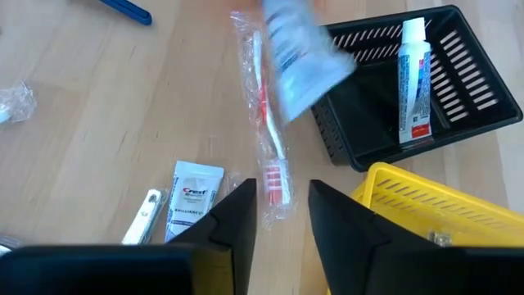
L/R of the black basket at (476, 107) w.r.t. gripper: right
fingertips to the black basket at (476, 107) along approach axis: 128mm
